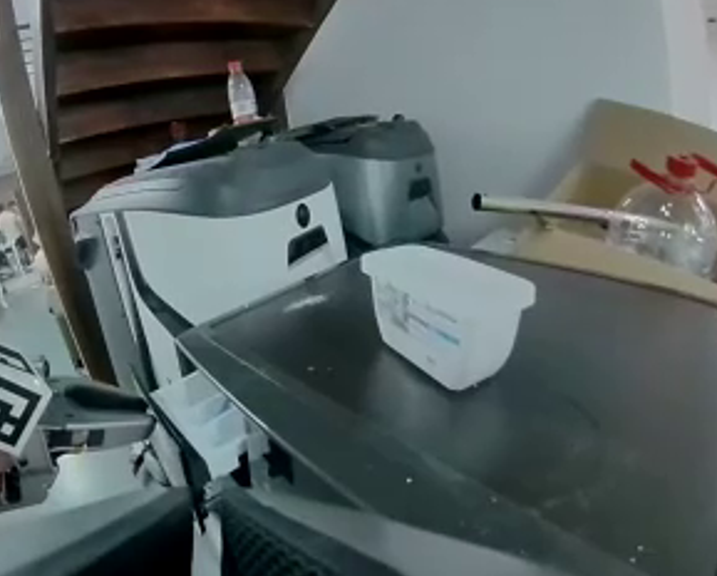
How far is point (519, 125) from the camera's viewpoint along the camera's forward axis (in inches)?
55.38

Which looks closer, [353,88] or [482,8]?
[482,8]

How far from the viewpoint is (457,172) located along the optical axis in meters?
1.589

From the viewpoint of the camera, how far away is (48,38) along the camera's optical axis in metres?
0.805

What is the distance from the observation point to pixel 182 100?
1.632 meters

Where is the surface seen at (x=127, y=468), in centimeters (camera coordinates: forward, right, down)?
(120.5, -87.9, 74.4)

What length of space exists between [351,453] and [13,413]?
27.0 cm

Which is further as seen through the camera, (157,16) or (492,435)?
(157,16)

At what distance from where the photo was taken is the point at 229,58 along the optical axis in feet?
5.148

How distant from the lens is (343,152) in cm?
124.2

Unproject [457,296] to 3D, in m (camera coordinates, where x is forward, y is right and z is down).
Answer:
(0.330, 0.083, 0.007)

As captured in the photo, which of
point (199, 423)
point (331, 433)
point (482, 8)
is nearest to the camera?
point (331, 433)

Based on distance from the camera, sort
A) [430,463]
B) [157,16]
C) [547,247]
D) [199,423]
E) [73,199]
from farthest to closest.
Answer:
[73,199] > [157,16] > [547,247] > [199,423] > [430,463]

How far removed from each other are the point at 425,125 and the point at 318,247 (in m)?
0.986

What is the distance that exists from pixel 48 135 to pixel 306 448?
5.565 ft

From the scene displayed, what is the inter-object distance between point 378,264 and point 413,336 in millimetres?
81

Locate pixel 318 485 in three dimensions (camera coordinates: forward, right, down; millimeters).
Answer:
(272, -23, 151)

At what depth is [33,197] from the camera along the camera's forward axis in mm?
1181

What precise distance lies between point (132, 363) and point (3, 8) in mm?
1614

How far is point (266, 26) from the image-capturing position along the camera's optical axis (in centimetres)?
148.6

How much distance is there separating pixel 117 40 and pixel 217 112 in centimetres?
72.3

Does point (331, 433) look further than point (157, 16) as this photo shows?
No

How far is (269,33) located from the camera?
5.265 ft
